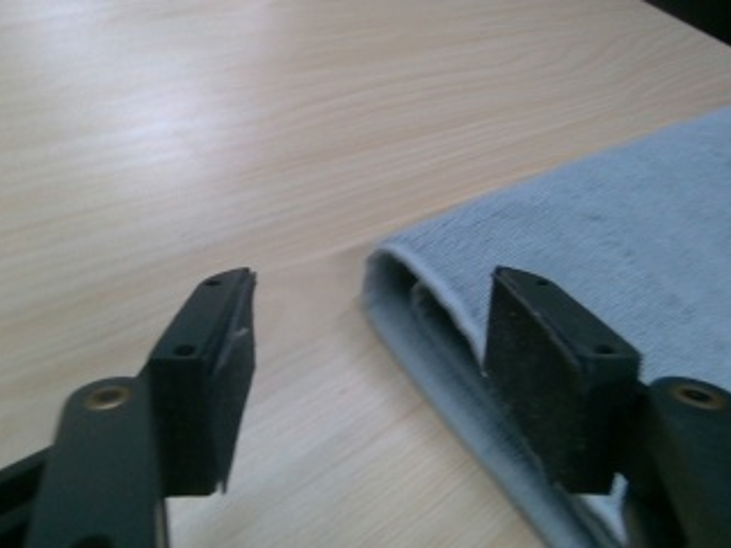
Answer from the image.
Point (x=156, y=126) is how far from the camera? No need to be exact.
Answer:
25 cm.
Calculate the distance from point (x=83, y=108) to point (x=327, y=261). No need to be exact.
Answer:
15 cm.
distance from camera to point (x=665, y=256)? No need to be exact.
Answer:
26 cm.
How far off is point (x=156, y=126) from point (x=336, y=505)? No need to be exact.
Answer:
20 cm.
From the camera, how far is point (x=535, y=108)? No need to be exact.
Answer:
36 cm.
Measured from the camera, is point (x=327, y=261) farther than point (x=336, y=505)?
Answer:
Yep.
